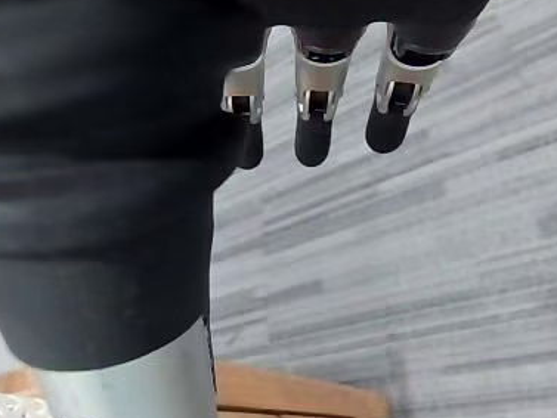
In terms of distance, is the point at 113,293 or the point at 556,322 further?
the point at 556,322

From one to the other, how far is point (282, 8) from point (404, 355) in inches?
22.71

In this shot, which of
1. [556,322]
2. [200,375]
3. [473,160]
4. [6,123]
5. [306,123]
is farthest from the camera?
[473,160]

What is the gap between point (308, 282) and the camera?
714 mm

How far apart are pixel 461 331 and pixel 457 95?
36.7cm

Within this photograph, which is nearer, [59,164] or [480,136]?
[59,164]

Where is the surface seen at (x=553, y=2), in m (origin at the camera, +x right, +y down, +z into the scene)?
(0.403, -0.301, 0.687)

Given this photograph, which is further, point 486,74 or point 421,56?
point 486,74

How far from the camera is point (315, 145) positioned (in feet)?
0.637

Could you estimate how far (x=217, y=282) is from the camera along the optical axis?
32.45 inches

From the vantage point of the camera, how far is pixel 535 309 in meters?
0.523

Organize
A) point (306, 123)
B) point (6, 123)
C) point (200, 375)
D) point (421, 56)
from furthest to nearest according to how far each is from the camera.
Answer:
point (306, 123) → point (421, 56) → point (200, 375) → point (6, 123)

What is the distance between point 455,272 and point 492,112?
246 millimetres

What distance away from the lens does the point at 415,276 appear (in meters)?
0.619

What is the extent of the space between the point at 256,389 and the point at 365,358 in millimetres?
286

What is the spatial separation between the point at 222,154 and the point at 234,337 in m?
0.730

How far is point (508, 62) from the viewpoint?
685 millimetres

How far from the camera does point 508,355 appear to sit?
516 mm

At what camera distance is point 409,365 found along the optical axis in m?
0.568

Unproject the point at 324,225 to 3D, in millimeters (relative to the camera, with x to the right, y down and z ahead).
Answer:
(77, 28, 743)

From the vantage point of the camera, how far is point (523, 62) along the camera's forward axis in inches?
26.41

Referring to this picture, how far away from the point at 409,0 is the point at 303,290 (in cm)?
65.2

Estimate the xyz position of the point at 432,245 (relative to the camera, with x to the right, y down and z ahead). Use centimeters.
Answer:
(21.7, 5.3, 62.6)
